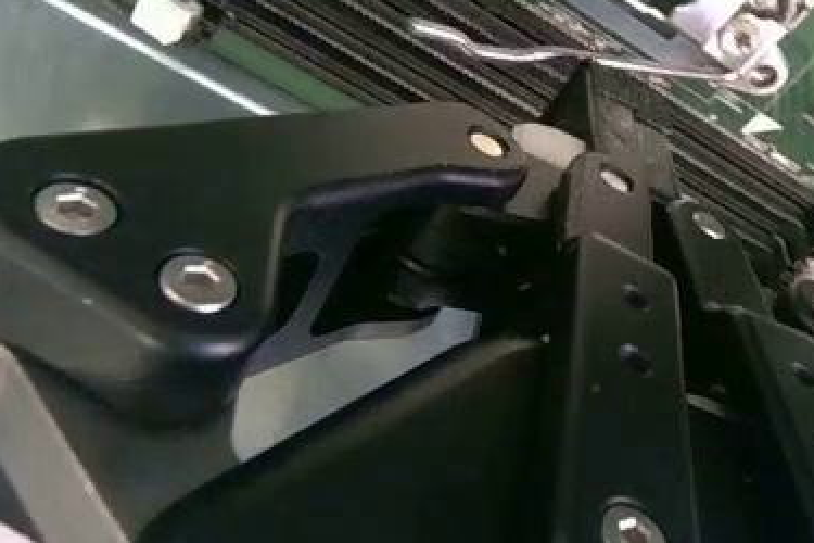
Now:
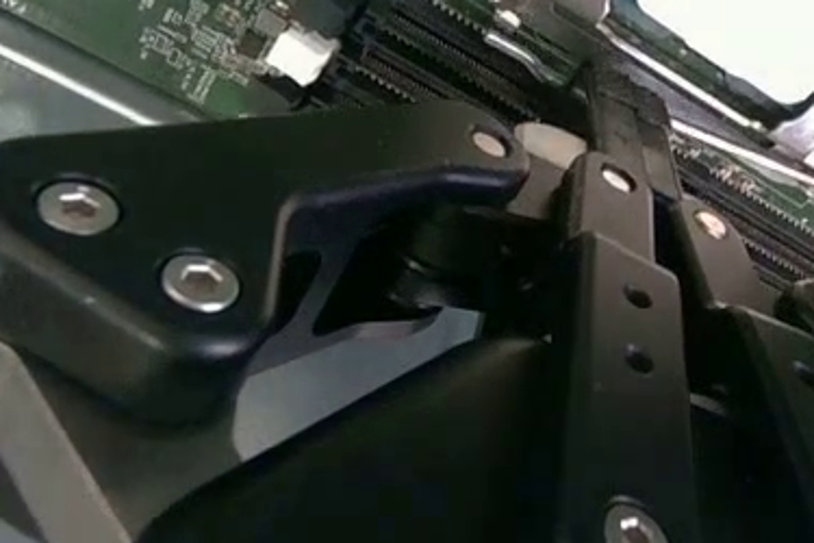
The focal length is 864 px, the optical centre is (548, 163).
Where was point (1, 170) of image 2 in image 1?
on the gripper
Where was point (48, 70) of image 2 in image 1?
out of view
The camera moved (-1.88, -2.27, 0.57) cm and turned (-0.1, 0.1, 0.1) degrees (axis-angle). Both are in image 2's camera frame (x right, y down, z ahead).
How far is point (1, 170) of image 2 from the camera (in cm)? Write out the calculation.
In image 1: it moves with the camera, so can't triangulate
Depth ~ 7.3 cm
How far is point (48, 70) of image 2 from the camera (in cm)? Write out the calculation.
In image 1: out of view, so can't triangulate
Depth ~ 15.7 cm
